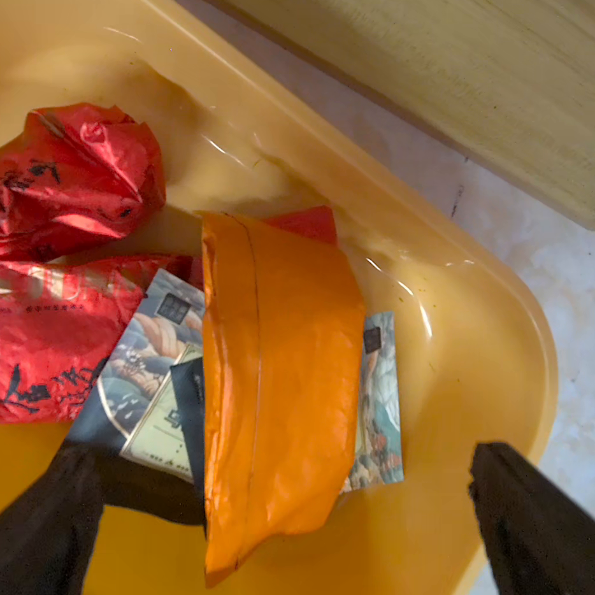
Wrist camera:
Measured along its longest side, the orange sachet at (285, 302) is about 109 mm.
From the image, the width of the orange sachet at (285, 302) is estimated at 55 mm.
